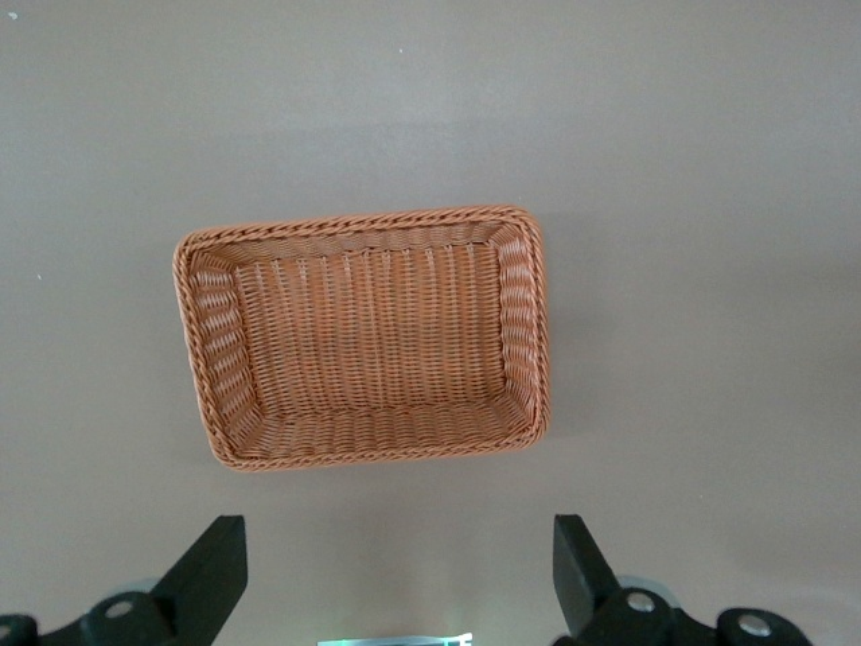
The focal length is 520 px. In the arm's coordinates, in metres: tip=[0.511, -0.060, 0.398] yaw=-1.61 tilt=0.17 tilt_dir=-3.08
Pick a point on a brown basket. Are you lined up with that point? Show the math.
Brown basket: pixel (365, 222)
Where the gripper would land: (418, 292)
Offset right in the picture ≈ -0.046 m
Offset up in the picture ≈ 0.075 m
Picture right, in the arm's axes = (cos(yaw), sin(yaw)) = (cos(-1.61), sin(-1.61)) = (-0.039, -0.999)
Picture up, in the arm's axes = (-sin(yaw), cos(yaw)) = (0.999, -0.039)
Move = offset right × picture right + offset up × picture up = -0.046 × (-0.039, -0.999) + 0.075 × (0.999, -0.039) = (0.077, 0.043) m
Goal = tip + move = (0.511, -0.060) + (0.077, 0.043) = (0.588, -0.017) m
Length of the move = √(0.077² + 0.043²) = 0.088 m
Lined up (within 0.02 m)? 0.088 ≥ 0.02, so no
